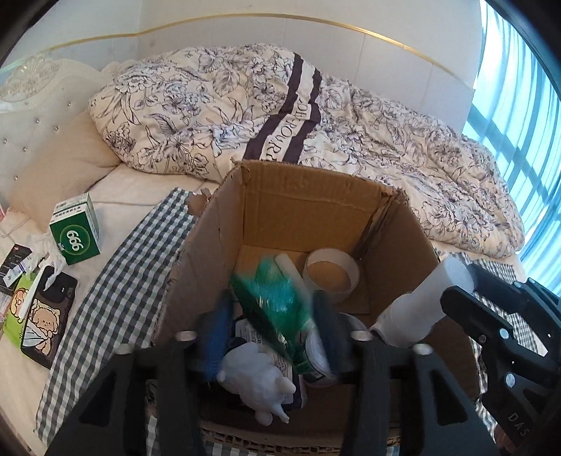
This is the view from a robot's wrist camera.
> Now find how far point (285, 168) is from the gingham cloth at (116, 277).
Looks like 28.3cm.
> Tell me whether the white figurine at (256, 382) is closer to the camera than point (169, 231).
Yep.
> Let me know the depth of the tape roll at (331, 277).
The camera is 30.4cm from the tape roll at (331, 277).
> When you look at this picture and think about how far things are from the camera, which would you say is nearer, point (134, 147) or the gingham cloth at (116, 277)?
That would be the gingham cloth at (116, 277).
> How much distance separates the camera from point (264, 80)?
Depth: 51.1cm.
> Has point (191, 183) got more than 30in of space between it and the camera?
Nope.
